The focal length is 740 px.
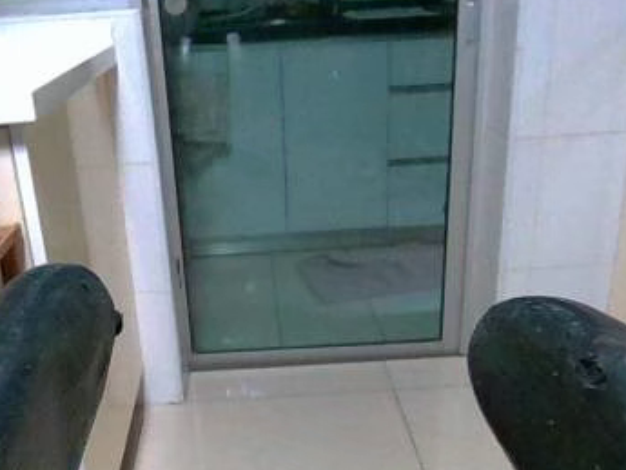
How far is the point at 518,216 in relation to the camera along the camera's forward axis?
1.34 metres

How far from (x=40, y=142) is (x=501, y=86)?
0.79 metres

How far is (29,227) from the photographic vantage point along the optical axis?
2.724 ft

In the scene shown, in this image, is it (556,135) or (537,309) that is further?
(556,135)

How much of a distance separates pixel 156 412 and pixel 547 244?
2.593 feet

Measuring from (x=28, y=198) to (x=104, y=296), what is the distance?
2.556ft

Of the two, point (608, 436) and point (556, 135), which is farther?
point (556, 135)

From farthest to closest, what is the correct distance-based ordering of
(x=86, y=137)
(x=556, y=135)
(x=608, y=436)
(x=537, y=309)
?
(x=556, y=135), (x=86, y=137), (x=537, y=309), (x=608, y=436)

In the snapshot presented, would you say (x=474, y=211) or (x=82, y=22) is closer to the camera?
(x=82, y=22)

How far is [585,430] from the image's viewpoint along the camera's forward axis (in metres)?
0.08

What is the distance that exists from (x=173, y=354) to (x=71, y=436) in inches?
52.49

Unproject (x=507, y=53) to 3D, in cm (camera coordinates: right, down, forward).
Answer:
(31.7, -30.0, 127.3)

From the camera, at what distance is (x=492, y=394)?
108 millimetres

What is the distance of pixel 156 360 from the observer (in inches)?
54.01

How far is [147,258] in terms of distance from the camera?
51.52 inches

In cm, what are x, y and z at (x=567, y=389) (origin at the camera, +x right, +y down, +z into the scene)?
(2.7, 1.6, 8.1)

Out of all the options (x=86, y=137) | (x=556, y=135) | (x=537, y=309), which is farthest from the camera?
(x=556, y=135)

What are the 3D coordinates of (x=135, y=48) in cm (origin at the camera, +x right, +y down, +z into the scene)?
(-29.5, -30.7, 120.2)

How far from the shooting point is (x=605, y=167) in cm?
131.9

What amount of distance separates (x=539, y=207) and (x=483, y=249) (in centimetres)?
12.8

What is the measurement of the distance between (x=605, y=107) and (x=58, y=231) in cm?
91.1

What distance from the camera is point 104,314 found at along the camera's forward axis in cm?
10.0

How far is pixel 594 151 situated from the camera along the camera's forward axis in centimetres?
131.0
